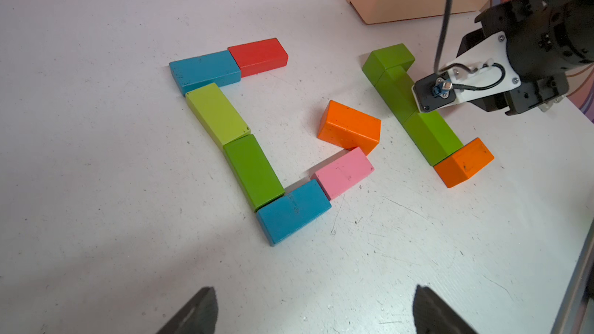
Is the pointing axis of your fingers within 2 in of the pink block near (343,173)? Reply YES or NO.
YES

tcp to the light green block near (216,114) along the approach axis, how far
15.7 cm

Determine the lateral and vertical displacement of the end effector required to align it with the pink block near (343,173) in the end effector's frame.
2.9 cm to the right and 2.7 cm down

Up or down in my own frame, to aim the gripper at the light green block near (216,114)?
up

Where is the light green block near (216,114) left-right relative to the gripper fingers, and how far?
8.8 cm to the left

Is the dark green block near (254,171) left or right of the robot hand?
left

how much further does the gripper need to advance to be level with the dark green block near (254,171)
12.4 cm

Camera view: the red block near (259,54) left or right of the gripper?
left

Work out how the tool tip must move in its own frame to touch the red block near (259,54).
5.9 cm to the left, 6.5 cm up and 22.8 cm forward

